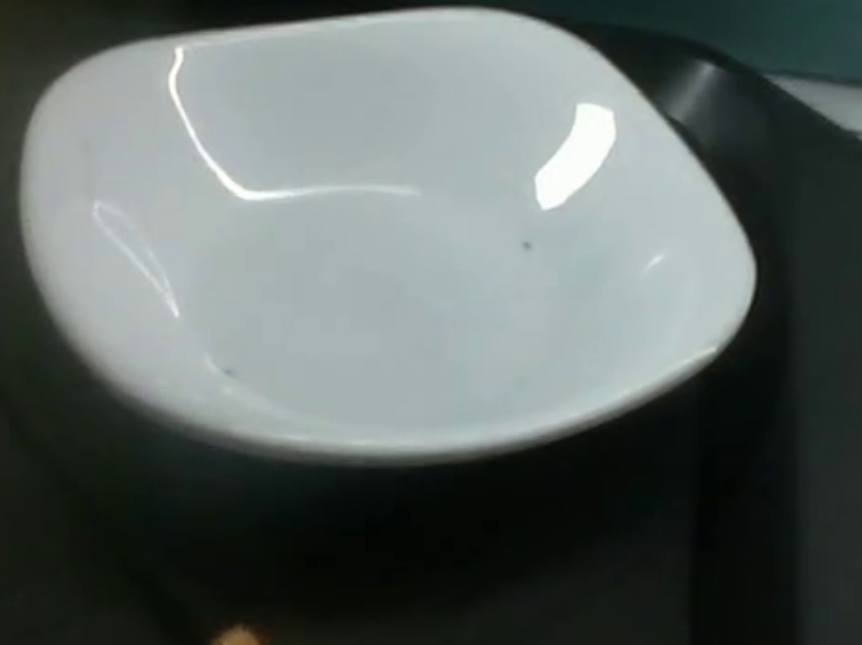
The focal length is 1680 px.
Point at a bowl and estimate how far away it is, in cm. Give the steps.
Location: (393, 251)
Opposite edges: (35, 279), (726, 202)
Size in the image = √((726 − 35)² + (279 − 202)²) = 695 px
Actual size ≈ 12.6 cm
Distance = focal length × actual size ÷ size in the image = 1680 × 12.6 ÷ 695 = 30.5 cm
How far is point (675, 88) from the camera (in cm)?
39.1
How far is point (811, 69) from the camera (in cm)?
40.8
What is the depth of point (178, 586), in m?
0.27
